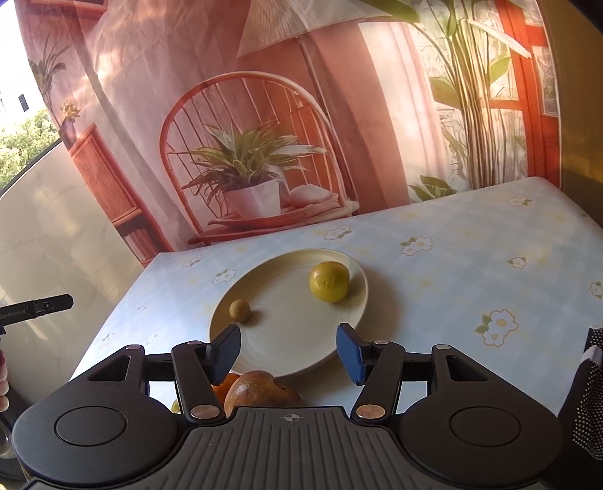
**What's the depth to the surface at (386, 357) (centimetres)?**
8.6

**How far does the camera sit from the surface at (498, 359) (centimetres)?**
18.6

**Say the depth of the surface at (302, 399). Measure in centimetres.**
24.3

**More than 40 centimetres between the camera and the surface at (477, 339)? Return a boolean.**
False

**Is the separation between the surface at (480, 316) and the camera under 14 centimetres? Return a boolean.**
False

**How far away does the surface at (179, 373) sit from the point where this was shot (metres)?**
0.074

